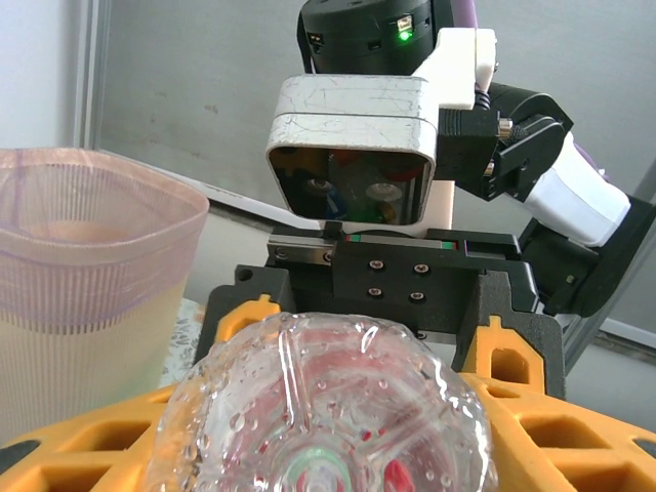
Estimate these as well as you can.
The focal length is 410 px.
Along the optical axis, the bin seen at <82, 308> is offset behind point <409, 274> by 0.229 meters.
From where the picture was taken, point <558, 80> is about 0.678 meters away.
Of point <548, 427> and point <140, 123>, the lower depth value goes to point <548, 427>.
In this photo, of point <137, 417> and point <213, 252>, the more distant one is point <213, 252>.
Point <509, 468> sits 0.062 meters from the camera.
